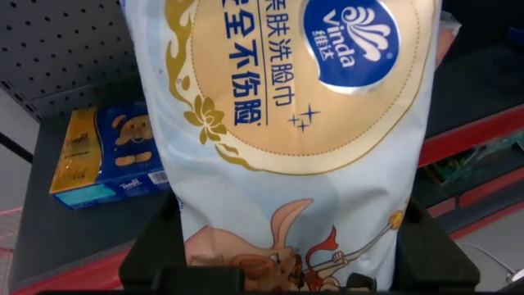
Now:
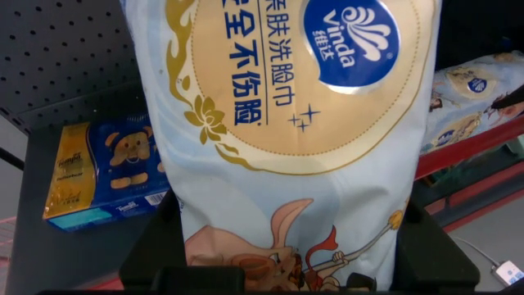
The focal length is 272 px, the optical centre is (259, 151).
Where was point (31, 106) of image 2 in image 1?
[44, 93]
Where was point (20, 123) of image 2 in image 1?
[33, 109]
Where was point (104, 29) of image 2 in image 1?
[114, 18]
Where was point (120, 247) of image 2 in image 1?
[123, 225]
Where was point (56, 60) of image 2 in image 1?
[68, 47]
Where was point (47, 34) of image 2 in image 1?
[60, 20]
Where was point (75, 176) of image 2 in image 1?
[82, 154]
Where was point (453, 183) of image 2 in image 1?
[463, 183]
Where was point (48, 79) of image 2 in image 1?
[61, 66]
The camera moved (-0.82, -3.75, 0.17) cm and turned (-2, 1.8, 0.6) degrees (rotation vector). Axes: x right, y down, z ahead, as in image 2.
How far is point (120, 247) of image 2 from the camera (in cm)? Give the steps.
Match in image 1: (123, 225)
Lens distortion: small
Corrected for the turn = (123, 225) rotated by (2, -1.8, -0.6) degrees = (114, 217)
Shift in y = 217 - 247 = -30 px
Pixels from centre = 217 - 151 = 66 px
Depth = (focal length · move down - pixels from centre · move ahead) / shift = (272 · (-3.75) - 66 · 0.17) / (-30) = (-1020 - 11.22) / (-30) = -1031.22 / (-30) = 34.4 cm
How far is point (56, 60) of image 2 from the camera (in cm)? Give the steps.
Match in image 1: (68, 47)
Lens distortion: small
Corrected for the turn = (68, 47) rotated by (2, -1.8, -0.6) degrees = (51, 36)
Shift in y = 36 - 60 = -24 px
Pixels from centre = 36 - 151 = -115 px
Depth = (focal length · move down - pixels from centre · move ahead) / shift = (272 · (-3.75) - (-115) · 0.17) / (-24) = (-1020 - (-19.55)) / (-24) = -1000.45 / (-24) = 41.7 cm
